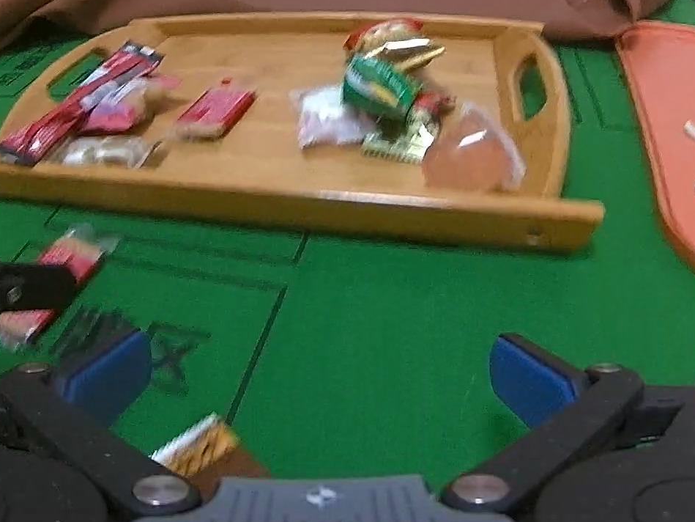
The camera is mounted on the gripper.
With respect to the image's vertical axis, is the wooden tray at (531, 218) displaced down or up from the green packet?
down
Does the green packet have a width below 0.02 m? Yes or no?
no
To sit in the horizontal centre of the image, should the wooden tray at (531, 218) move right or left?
left
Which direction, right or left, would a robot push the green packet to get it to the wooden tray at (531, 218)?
right
